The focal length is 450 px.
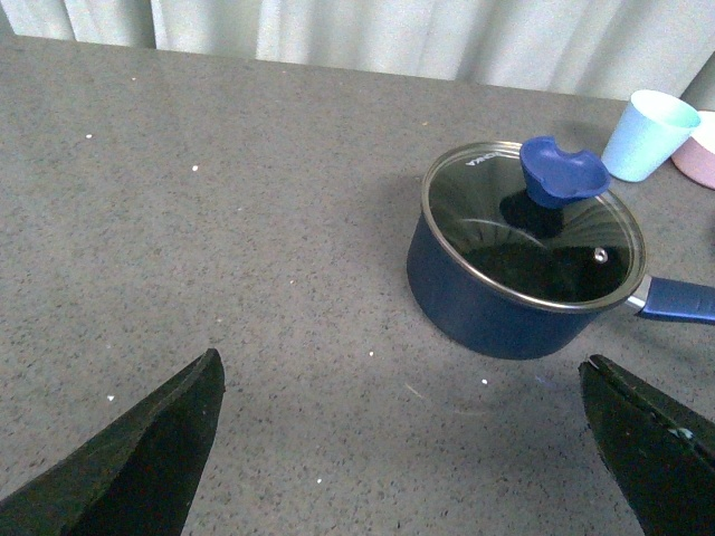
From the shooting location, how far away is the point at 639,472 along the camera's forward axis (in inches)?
3.25

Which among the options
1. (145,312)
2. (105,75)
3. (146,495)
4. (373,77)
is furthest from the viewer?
(373,77)

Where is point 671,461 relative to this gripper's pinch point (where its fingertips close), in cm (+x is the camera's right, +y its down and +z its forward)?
(4.5, 1.1, -2.7)

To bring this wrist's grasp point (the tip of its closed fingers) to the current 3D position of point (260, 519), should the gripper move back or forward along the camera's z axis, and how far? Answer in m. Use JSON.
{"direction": "forward", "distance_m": 0.153}

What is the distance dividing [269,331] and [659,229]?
16.84 inches

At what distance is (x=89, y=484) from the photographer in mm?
62

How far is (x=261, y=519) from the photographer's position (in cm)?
25.5

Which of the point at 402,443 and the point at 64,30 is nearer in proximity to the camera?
the point at 402,443

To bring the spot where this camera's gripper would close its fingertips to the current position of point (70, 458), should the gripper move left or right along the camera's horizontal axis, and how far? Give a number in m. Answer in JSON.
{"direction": "left", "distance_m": 0.052}

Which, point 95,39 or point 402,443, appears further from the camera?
point 95,39

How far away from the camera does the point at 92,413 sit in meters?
0.279

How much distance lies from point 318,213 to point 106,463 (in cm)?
36.7

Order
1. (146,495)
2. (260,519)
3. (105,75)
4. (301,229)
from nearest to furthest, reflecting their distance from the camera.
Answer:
(146,495) → (260,519) → (301,229) → (105,75)

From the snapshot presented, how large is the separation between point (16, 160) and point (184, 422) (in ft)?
1.533

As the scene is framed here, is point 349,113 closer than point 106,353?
No

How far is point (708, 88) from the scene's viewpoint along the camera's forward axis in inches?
26.86

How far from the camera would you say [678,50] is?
2.071 ft

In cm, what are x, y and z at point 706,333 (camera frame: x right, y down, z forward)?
(31.0, 5.2, 39.1)

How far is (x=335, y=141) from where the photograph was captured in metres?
0.502

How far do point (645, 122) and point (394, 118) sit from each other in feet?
0.894

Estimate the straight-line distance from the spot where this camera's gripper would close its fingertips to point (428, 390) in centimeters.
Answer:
23.3

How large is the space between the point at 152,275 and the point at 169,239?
0.132ft

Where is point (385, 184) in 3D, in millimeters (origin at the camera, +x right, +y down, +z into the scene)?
(30, -93, 464)

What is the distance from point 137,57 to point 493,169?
18.88 inches

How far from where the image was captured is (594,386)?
0.313 feet

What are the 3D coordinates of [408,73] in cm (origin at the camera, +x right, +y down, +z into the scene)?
(7.2, -28.0, 61.8)

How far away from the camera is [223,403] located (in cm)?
29.5
